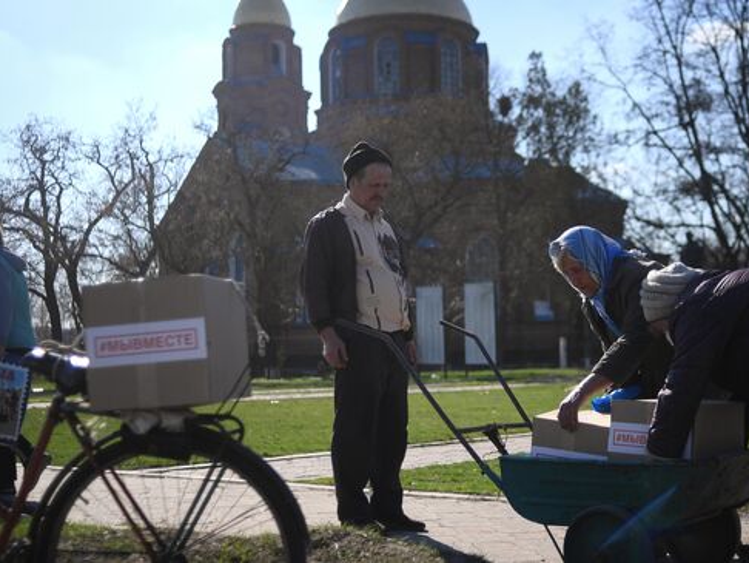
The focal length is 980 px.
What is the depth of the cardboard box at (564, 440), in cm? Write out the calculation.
Endpoints: (532, 430), (609, 435)
True size ≈ 34.1 cm
Size in the image = √((609 − 532)² + (435 − 430)²) = 77 px
Distance = focal length × true size / size in the image = 980 × 34.1 / 77 = 434.0 cm
